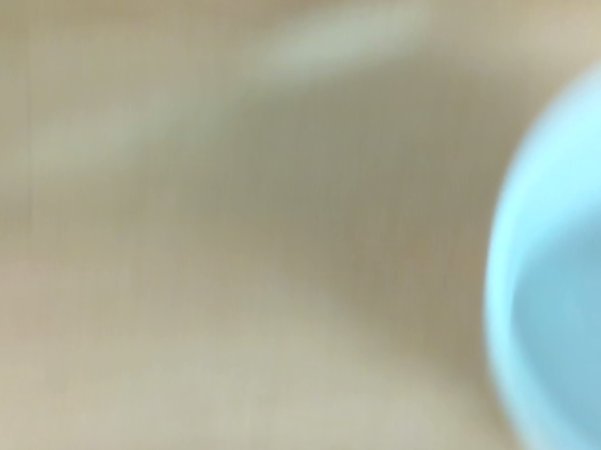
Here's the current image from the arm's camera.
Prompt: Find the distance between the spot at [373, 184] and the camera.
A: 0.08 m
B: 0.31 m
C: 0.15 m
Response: B

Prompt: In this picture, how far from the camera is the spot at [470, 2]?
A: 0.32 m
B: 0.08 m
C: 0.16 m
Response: A

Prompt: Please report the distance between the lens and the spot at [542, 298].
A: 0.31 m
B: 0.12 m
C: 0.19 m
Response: A

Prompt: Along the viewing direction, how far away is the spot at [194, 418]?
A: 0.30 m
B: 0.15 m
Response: A

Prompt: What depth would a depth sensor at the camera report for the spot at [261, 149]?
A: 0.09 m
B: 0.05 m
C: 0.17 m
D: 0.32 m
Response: D

